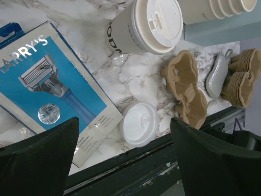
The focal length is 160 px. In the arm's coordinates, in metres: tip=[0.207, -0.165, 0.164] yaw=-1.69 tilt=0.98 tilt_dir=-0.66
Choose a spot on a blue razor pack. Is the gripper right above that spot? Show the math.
Blue razor pack: pixel (49, 86)
Where the gripper would land: (79, 107)
Error right in the picture ≈ -0.041 m
Error up in the picture ≈ 0.032 m
Picture right, in the arm's axes = (cos(yaw), sin(yaw)) = (cos(-1.69), sin(-1.69)) = (-0.119, -0.993)
Picture up, in the arm's axes = (-sin(yaw), cos(yaw)) = (0.993, -0.119)
Move = error right × picture right + error up × picture up = -0.041 × (-0.119, -0.993) + 0.032 × (0.993, -0.119) = (0.037, 0.037) m
Target = tip + move = (0.207, -0.165) + (0.037, 0.037) = (0.244, -0.128) m
Distance to move = √(0.037² + 0.037²) = 0.052 m
Lined up (within 0.02 m)? 0.052 ≥ 0.02, so no
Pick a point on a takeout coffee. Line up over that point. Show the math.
Takeout coffee: pixel (146, 26)
Where the gripper would land: (79, 107)
Error right in the picture ≈ 0.054 m
Error up in the picture ≈ 0.105 m
Picture right, in the arm's axes = (cos(yaw), sin(yaw)) = (cos(-1.69), sin(-1.69)) = (-0.119, -0.993)
Picture up, in the arm's axes = (-sin(yaw), cos(yaw)) = (0.993, -0.119)
Move = error right × picture right + error up × picture up = 0.054 × (-0.119, -0.993) + 0.105 × (0.993, -0.119) = (0.098, -0.066) m
Target = tip + move = (0.207, -0.165) + (0.098, -0.066) = (0.305, -0.231) m
Distance to move = √(0.098² + (-0.066)²) = 0.118 m
Already lined up (within 0.02 m)? 0.118 ≥ 0.02, so no
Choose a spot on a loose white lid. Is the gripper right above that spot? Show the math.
Loose white lid: pixel (140, 123)
Where the gripper would land: (79, 107)
Error right in the picture ≈ 0.133 m
Error up in the picture ≈ -0.046 m
Picture right, in the arm's axes = (cos(yaw), sin(yaw)) = (cos(-1.69), sin(-1.69)) = (-0.119, -0.993)
Picture up, in the arm's axes = (-sin(yaw), cos(yaw)) = (0.993, -0.119)
Move = error right × picture right + error up × picture up = 0.133 × (-0.119, -0.993) + (-0.046) × (0.993, -0.119) = (-0.062, -0.127) m
Target = tip + move = (0.207, -0.165) + (-0.062, -0.127) = (0.145, -0.292) m
Distance to move = √((-0.062)² + (-0.127)²) = 0.141 m
Lined up (within 0.02 m)? 0.141 ≥ 0.02, so no
